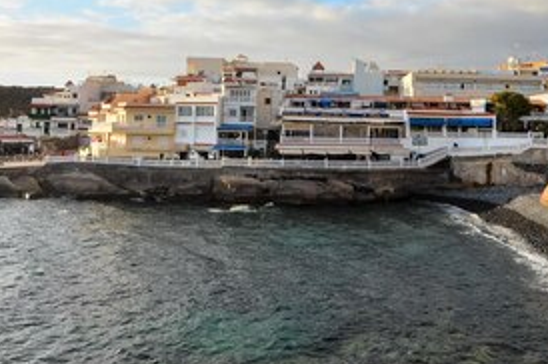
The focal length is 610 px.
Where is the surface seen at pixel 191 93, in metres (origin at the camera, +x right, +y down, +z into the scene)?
(-9.20, -10.23, 69.39)

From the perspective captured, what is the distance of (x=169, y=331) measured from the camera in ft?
64.2

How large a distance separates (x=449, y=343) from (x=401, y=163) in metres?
37.5

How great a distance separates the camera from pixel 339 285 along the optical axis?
79.5 ft

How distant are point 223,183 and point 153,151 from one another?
11.8 metres

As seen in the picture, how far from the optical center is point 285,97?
69053 millimetres

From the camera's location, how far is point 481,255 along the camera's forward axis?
27825mm

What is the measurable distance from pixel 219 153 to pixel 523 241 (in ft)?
119

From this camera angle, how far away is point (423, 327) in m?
18.6

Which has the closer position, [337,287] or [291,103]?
[337,287]

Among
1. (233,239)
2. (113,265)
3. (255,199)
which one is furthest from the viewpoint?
(255,199)

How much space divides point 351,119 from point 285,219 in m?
20.9

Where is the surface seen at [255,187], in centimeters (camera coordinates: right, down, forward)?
(-144, 28, 5187)

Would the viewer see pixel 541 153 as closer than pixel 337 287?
No

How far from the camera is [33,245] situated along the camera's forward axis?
34798mm

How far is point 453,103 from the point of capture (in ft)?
222

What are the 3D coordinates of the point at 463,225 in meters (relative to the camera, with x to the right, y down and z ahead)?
(11.53, 2.56, 36.43)

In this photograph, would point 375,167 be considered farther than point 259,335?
Yes

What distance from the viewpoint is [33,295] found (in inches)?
972

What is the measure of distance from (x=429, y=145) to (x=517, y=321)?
41.1 metres

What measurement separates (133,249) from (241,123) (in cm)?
3259

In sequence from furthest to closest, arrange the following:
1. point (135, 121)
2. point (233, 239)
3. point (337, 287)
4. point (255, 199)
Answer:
point (135, 121), point (255, 199), point (233, 239), point (337, 287)

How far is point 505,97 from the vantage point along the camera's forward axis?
69581 mm
